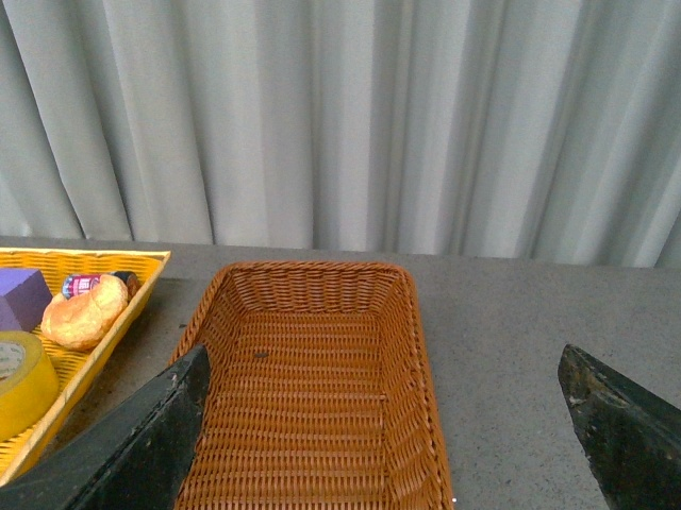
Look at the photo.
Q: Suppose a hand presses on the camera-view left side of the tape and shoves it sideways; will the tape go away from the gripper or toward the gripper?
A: toward the gripper
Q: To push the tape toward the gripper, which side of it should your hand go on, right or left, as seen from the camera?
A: left
